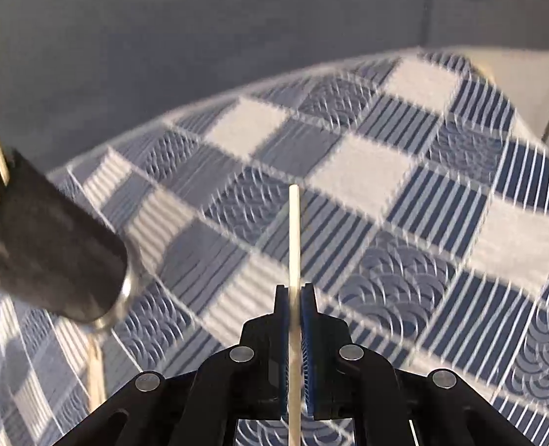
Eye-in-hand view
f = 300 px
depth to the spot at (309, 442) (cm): 16.6
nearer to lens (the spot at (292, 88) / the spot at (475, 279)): spot at (475, 279)
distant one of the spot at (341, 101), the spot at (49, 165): spot at (49, 165)
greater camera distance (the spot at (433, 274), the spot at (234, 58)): spot at (234, 58)
